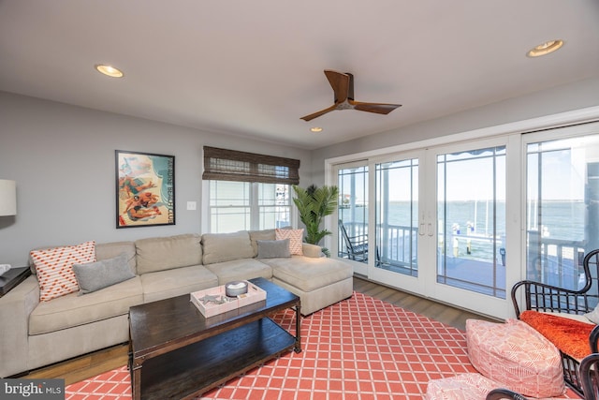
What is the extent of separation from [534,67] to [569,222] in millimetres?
1527

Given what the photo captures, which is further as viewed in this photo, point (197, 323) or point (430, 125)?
point (430, 125)

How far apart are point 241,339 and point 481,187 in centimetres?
315

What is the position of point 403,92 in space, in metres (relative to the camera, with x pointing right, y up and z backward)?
(1.06, 1.09, -2.41)

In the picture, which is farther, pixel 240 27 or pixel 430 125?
pixel 430 125

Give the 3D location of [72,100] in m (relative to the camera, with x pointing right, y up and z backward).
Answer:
(-2.50, 1.09, -2.62)

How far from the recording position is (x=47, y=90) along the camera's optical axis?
7.80 feet

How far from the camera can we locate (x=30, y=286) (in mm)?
2035

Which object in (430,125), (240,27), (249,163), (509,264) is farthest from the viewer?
(249,163)

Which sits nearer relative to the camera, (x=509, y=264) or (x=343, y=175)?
(x=509, y=264)

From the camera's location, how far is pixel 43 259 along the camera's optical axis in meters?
2.19

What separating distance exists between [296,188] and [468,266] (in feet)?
9.37

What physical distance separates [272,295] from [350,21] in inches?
86.7

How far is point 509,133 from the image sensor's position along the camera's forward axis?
2.59 m

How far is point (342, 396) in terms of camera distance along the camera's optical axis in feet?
5.42

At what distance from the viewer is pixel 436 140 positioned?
3113mm

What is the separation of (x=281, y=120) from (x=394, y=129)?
5.65 ft

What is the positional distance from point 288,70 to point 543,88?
8.18 feet

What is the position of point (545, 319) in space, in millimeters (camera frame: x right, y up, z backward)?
(1942, -947, -1883)

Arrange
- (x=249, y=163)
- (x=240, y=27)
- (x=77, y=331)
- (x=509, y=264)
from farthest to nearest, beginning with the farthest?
1. (x=249, y=163)
2. (x=509, y=264)
3. (x=77, y=331)
4. (x=240, y=27)

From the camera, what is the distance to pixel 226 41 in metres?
1.65

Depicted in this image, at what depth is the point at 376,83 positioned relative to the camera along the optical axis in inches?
87.7

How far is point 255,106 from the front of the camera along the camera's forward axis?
278 cm
